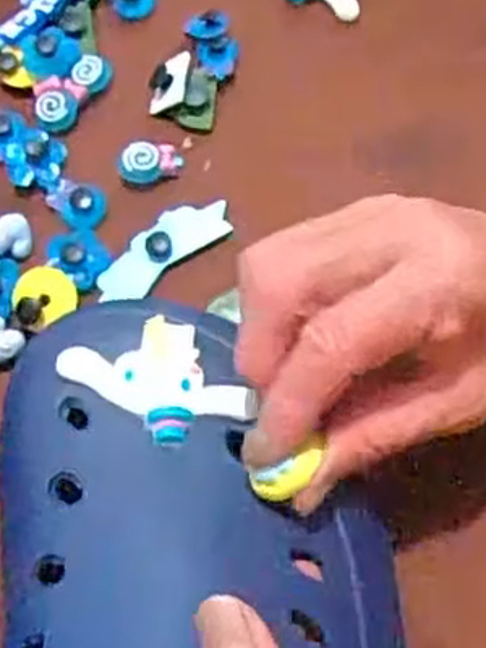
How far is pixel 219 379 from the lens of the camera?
32.4 centimetres

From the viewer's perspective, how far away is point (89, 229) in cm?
40.8

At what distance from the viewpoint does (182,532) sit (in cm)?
30.4

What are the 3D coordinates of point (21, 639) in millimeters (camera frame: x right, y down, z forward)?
(-59, 83, 291)

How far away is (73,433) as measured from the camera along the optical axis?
31.9cm

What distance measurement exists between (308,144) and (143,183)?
0.339ft

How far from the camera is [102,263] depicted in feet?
1.330

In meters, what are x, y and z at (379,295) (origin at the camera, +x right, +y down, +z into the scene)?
(0.038, -0.008, 0.280)

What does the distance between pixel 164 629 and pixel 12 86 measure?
25.0 centimetres

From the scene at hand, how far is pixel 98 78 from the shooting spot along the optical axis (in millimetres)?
431

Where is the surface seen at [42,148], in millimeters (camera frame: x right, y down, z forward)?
(-83, -73, 418)

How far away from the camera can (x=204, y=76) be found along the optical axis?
16.79 inches

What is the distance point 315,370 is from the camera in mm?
282

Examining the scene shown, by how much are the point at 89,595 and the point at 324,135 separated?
0.256m

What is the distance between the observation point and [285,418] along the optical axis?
0.950 feet
